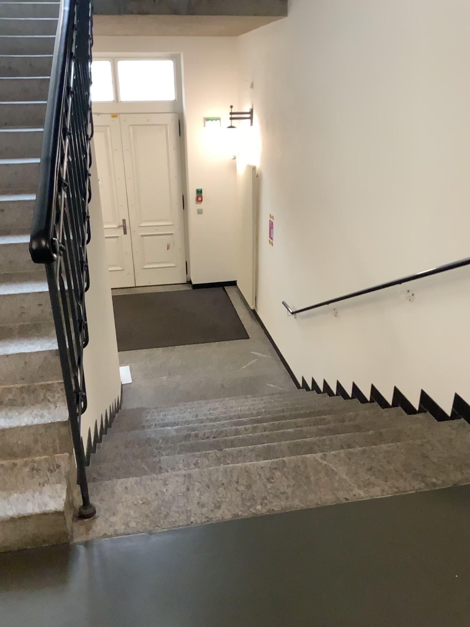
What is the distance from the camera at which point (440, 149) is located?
2.70m

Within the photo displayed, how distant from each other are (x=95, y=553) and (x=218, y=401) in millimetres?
2628

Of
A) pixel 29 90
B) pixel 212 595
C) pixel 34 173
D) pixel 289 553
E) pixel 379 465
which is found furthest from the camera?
pixel 29 90

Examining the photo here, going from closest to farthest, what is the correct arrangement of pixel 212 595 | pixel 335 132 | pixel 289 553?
pixel 212 595, pixel 289 553, pixel 335 132

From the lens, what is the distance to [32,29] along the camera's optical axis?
159 inches

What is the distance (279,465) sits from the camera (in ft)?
7.15

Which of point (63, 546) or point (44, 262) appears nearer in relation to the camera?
point (44, 262)

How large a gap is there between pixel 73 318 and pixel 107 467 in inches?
39.7

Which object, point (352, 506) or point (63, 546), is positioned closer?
point (63, 546)

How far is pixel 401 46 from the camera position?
2984mm

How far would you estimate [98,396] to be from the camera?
3406 millimetres

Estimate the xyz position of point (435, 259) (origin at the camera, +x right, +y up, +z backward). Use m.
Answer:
(1.11, 0.26, -2.85)

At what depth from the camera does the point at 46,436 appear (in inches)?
77.7

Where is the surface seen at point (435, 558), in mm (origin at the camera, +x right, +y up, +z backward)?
(675, -842, -1737)

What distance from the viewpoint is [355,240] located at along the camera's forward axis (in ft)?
12.6

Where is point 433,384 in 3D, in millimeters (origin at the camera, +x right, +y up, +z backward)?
(1144, -447, -2980)

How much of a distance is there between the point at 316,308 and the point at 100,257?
1.97 m

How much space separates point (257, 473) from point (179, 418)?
1.65 m

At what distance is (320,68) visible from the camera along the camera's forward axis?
4246 millimetres

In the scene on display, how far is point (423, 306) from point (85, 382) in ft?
7.19

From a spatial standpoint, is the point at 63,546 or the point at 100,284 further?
the point at 100,284

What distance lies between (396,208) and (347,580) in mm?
2234

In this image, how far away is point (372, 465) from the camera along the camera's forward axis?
2158mm
